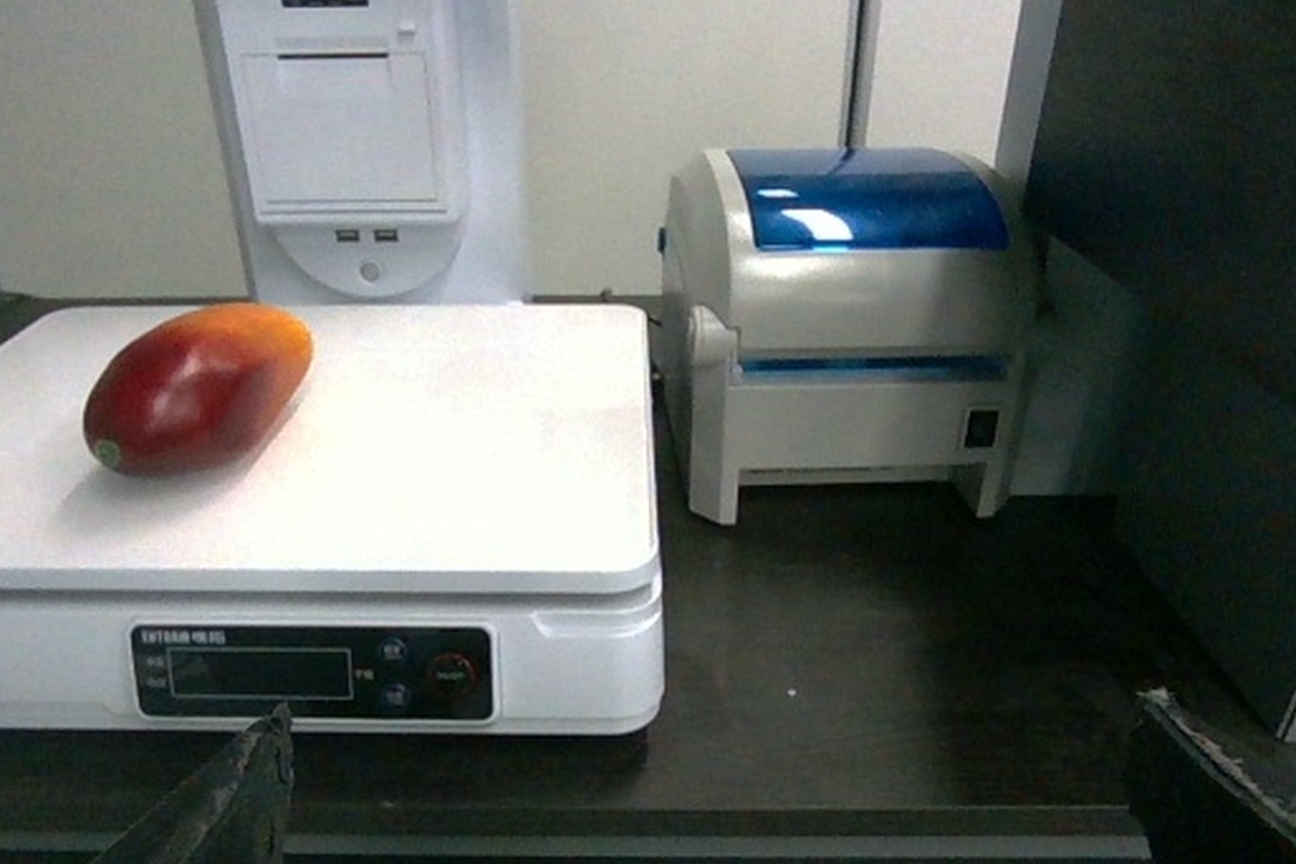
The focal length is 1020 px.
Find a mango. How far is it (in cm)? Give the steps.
Position in the image: (195, 385)
Opposite edges: (175, 319), (224, 465)
Size in the image = sqrt((224 - 175)**2 + (465 - 319)**2) = 154 px
Actual size ~ 6.3 cm
Distance from the camera = focal length * actual size / size in the image = 1020 * 6.3 / 154 = 41.7 cm
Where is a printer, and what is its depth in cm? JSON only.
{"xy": [862, 332], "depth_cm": 49.7}
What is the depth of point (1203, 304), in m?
0.35
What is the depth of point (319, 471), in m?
0.42
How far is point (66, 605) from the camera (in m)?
0.37
